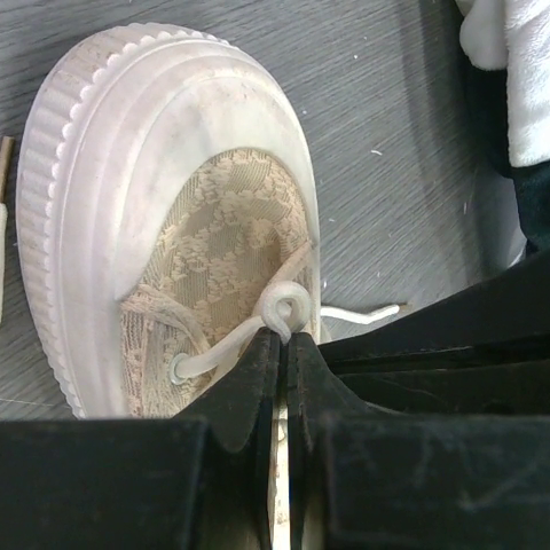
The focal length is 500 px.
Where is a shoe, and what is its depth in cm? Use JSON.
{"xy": [169, 217], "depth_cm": 12.3}
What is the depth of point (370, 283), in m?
0.289
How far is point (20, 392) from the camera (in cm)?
15.4
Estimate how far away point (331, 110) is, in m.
0.233
